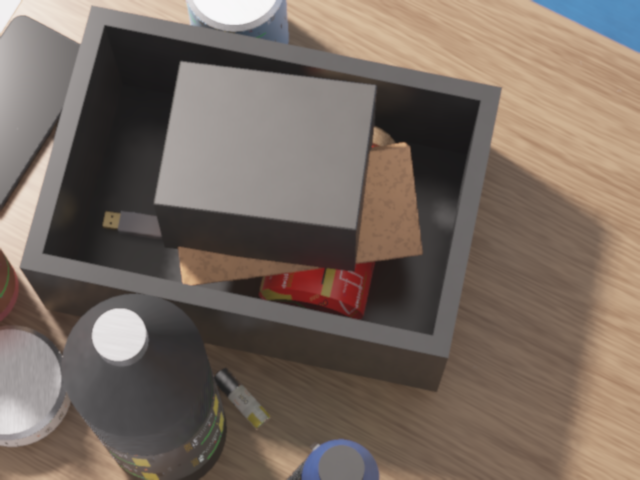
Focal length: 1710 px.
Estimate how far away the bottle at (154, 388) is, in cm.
105.3
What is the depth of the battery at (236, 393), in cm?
127.0
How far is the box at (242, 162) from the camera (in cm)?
115.1
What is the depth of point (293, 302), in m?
1.226
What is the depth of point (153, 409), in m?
1.017
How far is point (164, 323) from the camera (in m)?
1.018
